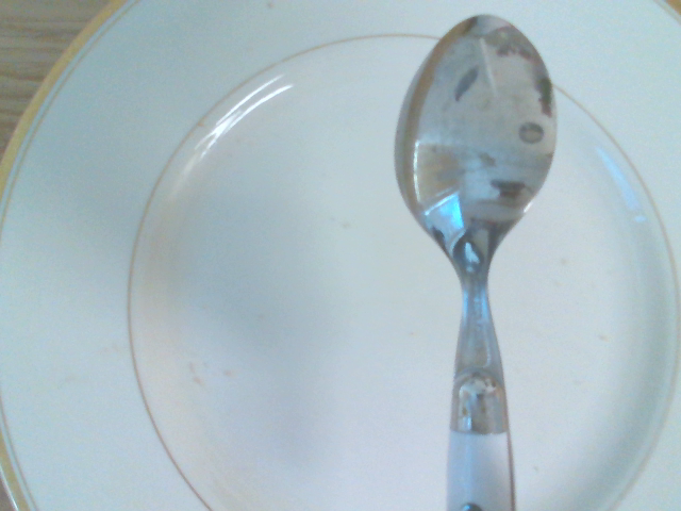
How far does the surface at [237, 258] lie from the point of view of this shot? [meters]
0.194 m
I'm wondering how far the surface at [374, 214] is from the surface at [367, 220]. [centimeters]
0.3 cm
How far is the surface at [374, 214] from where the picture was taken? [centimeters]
19.6 cm
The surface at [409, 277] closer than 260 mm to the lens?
Yes
